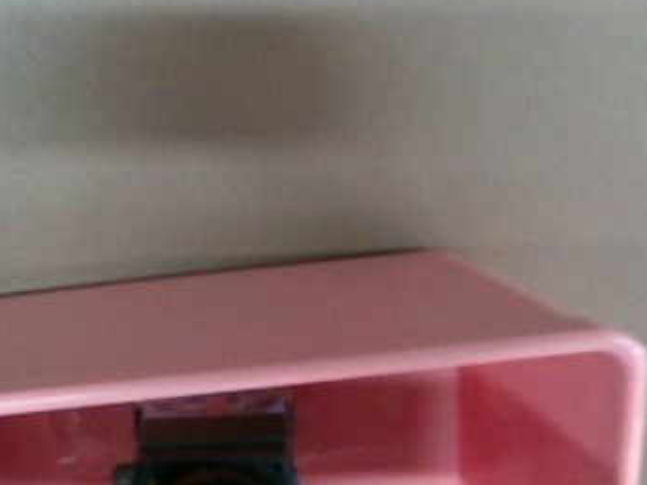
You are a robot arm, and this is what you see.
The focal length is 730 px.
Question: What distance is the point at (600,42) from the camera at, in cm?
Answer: 18.1 cm

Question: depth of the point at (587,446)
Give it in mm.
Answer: 142 mm

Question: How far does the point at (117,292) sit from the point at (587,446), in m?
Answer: 0.107 m

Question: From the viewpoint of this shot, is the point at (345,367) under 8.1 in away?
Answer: yep

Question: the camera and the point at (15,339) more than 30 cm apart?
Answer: nope

